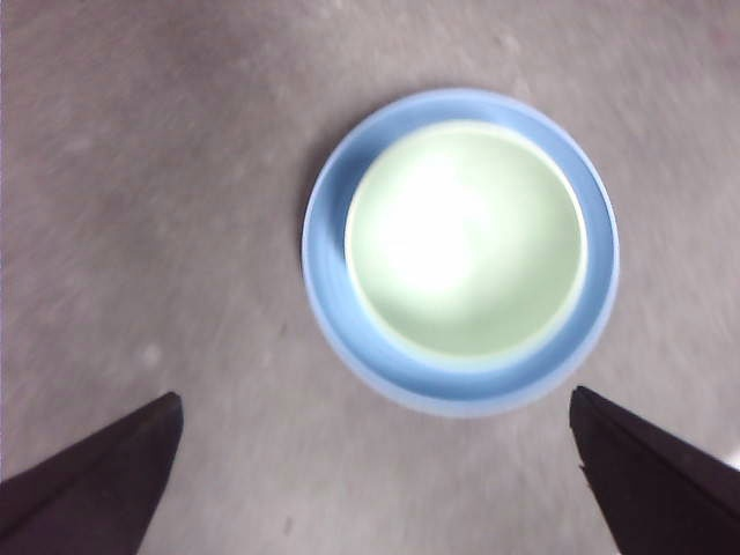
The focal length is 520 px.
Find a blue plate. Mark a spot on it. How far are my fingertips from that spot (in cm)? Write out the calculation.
Where the fingertips would meet: at (382, 404), depth ≈ 12.3 cm
Blue plate: at (420, 384), depth ≈ 33.1 cm
Ahead = object depth - fingertip depth = 33.1 - 12.3 = 20.8 cm
Right of the fingertips ≈ 2.5 cm
Down from the fingertips ≈ 3.7 cm
Total distance = sqrt(ahead^2 + right^2 + down^2) = sqrt(20.8^2 + 2.5^2 + 3.7^2) = 21.3 cm
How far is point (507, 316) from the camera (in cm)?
33.4
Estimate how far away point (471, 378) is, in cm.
33.8
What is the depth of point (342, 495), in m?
0.33
